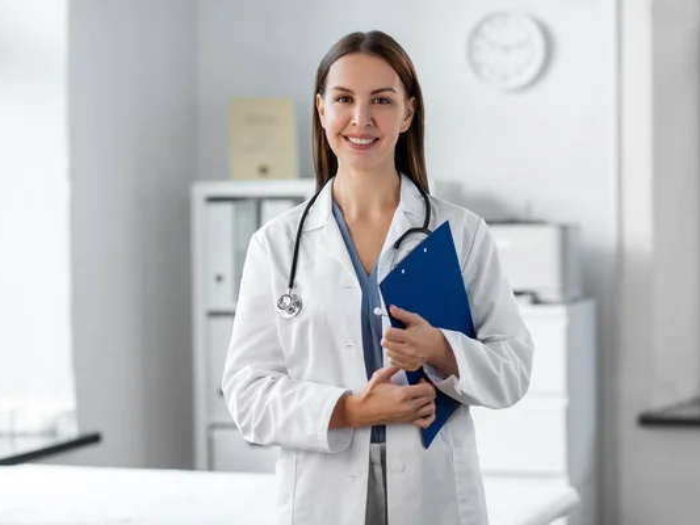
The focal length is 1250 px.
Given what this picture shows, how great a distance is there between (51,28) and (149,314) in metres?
1.20

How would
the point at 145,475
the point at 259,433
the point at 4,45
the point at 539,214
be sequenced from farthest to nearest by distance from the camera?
the point at 539,214
the point at 4,45
the point at 145,475
the point at 259,433

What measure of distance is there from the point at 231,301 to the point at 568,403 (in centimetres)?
129

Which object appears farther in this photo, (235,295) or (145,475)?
(235,295)

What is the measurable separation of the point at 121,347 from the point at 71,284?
48 centimetres

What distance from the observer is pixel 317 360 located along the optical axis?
1522 mm

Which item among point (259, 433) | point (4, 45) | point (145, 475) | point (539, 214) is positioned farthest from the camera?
point (539, 214)

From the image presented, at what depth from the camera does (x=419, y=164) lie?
163 cm

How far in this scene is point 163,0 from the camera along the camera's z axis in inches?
192

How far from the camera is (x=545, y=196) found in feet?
15.8

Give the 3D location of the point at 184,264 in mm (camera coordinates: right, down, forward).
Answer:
(-671, 8, 5077)

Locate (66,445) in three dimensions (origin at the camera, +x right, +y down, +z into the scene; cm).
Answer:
(-88, 57, 390)

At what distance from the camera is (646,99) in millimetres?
4641

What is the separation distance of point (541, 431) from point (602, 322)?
73 cm

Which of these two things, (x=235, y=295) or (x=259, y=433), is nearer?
(x=259, y=433)

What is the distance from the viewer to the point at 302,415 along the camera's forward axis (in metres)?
1.48

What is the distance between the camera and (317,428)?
147 centimetres

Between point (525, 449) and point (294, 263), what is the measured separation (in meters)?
2.82

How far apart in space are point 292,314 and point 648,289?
3.37 metres

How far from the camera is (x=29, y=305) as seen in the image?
4105 millimetres

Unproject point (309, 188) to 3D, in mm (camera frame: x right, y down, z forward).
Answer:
(-148, -270, 4559)

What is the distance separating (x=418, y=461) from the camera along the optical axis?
1499 mm

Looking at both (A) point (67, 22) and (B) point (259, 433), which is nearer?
(B) point (259, 433)
